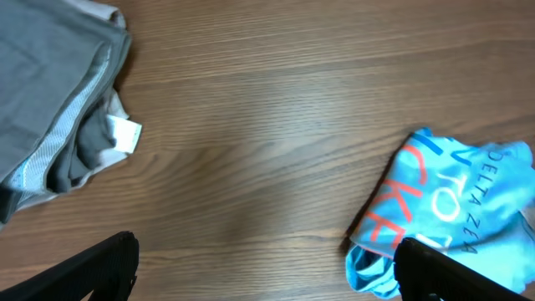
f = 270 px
Query: To get my fingers lined up with the blue fabric at (457, 187), which way and how far do I move sideways?
A. right by 22.1 cm
B. left by 22.1 cm
Result: A. right by 22.1 cm
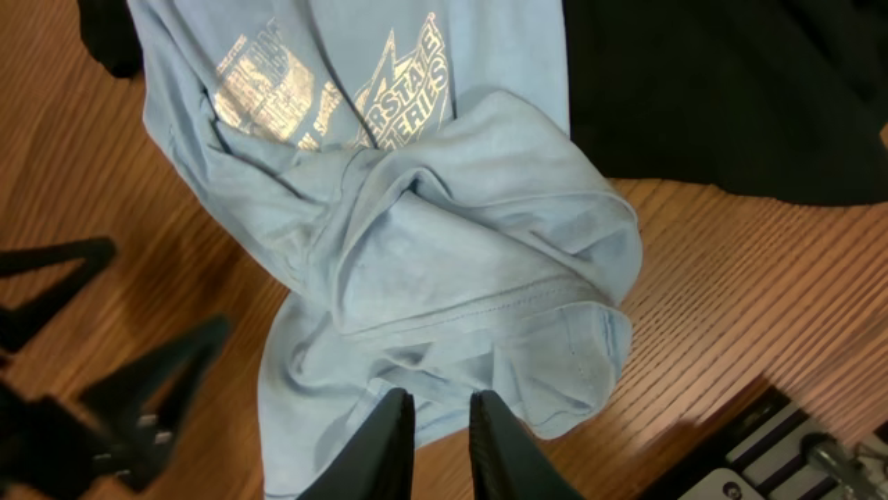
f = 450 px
Query: To get my fingers lined up with the fabric at (362, 139), which way and how far do I move sideways?
A. left by 4.9 cm
B. right by 4.9 cm
Result: A. left by 4.9 cm
